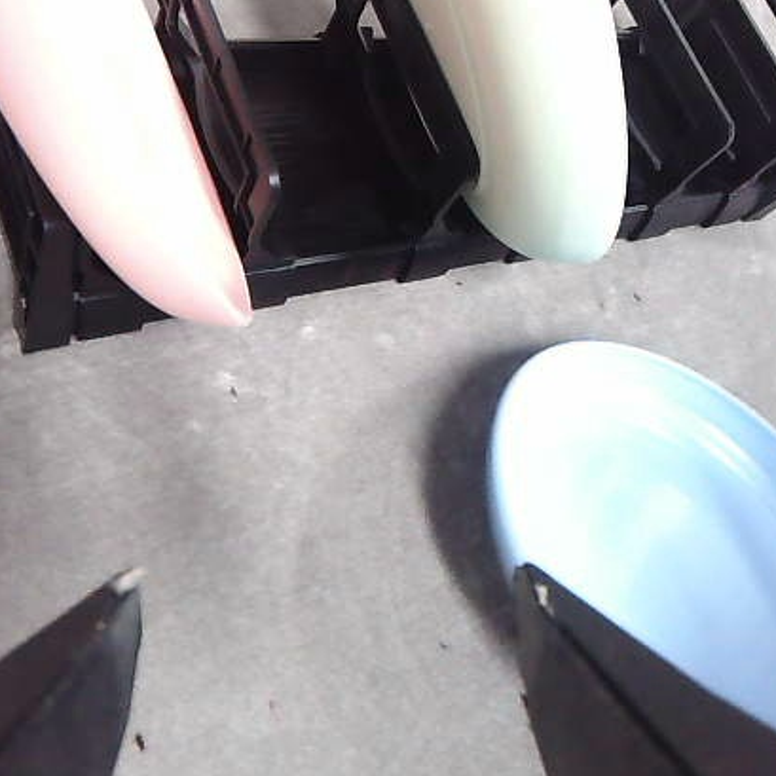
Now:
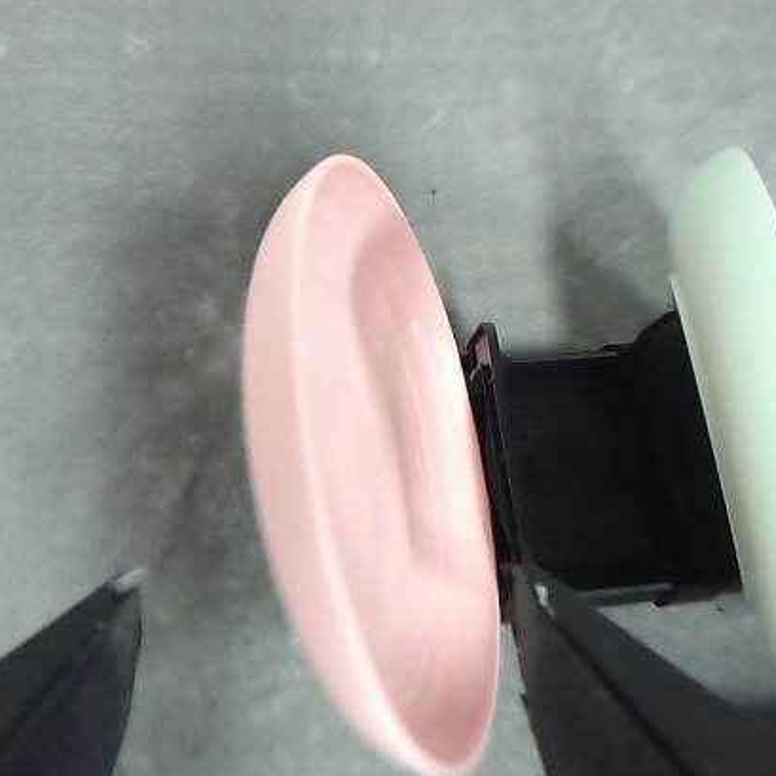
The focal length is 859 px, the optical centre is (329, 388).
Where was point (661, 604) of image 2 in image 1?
[403, 280]
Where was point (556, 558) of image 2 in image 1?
[294, 238]
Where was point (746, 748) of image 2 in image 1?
on the gripper
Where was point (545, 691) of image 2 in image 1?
on the gripper
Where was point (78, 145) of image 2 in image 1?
out of view
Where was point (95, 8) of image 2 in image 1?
out of view
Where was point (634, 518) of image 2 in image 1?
[364, 196]
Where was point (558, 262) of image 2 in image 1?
out of view
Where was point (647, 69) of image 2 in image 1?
out of view
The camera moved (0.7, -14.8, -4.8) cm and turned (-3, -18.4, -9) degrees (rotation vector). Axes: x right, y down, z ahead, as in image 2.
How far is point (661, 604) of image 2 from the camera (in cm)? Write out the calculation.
In image 1: (403, 280)
Lens distortion: small
Corrected for the turn = (403, 280) rotated by (3, 18.4, 9) degrees = (722, 259)
Disparity in y = 259 - 604 = -345 px
Pixels from centre = 259 - 388 = -129 px
Depth = (focal length · move down - pixels from centre · move ahead) / disparity = (859 · (-14.8) - (-129) · (-4.8)) / (-345) = (-12713.2 - 619.2) / (-345) = -13332.4 / (-345) = 38.6 cm
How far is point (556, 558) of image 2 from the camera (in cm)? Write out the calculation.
In image 1: (294, 238)
Lens distortion: small
Corrected for the turn = (294, 238) rotated by (3, 18.4, 9) degrees = (606, 202)
Disparity in y = 202 - 558 = -356 px
Pixels from centre = 202 - 388 = -186 px
Depth = (focal length · move down - pixels from centre · move ahead) / disparity = (859 · (-14.8) - (-186) · (-4.8)) / (-356) = (-12713.2 - 892.8) / (-356) = -13606 / (-356) = 38.2 cm
